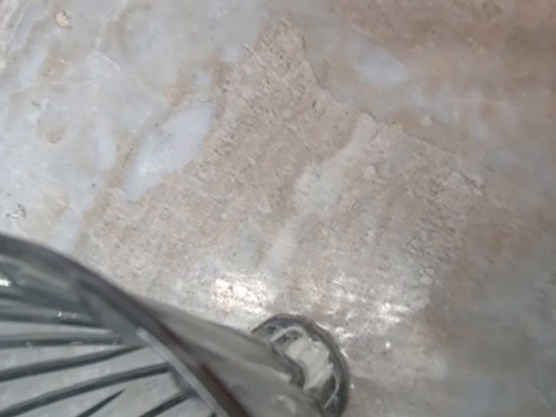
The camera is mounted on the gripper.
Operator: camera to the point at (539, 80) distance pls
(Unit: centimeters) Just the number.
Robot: 11.7
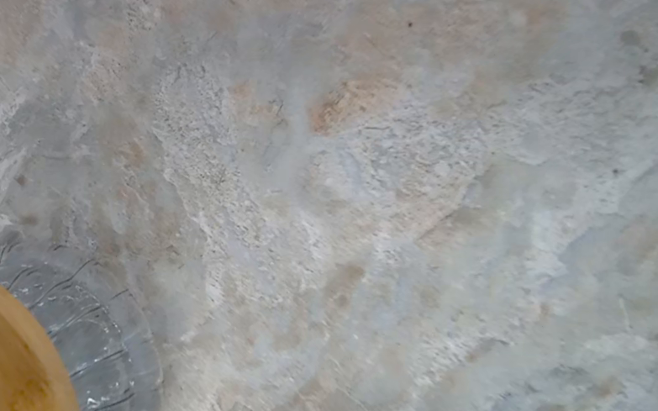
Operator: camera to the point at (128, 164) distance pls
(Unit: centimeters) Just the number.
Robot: 23.2
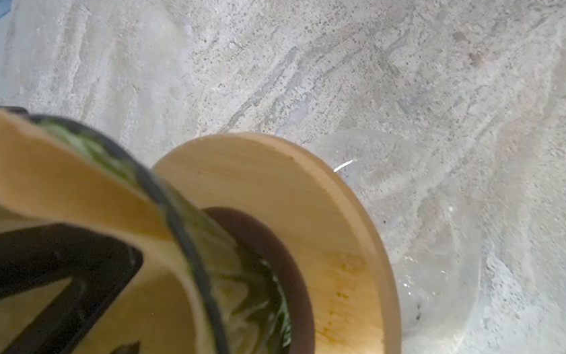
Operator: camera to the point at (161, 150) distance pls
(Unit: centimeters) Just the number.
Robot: 33.1
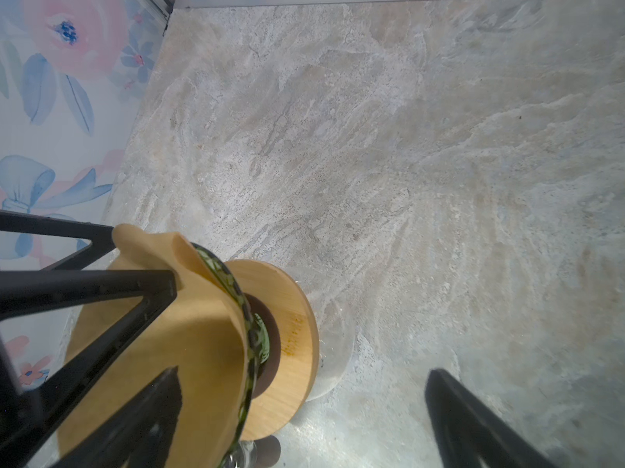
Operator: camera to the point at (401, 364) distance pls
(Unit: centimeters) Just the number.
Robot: 24.1
